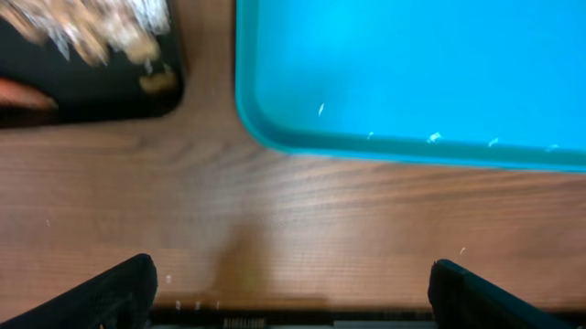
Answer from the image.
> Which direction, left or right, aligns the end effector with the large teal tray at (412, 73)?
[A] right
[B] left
[A]
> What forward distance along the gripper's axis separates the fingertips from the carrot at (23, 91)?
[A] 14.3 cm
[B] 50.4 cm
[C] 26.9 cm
[A]
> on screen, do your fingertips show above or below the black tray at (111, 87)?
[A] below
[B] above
[A]
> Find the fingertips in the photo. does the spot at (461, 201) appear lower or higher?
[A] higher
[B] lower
[A]
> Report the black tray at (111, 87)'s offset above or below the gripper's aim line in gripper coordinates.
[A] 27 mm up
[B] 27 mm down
[A]
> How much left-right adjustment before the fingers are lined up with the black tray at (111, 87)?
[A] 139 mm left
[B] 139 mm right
[A]
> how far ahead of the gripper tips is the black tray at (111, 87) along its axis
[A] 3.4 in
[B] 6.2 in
[B]
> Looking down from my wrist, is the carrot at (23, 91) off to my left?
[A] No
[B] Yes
[B]
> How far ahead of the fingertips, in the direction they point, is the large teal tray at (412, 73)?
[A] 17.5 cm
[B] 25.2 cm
[A]
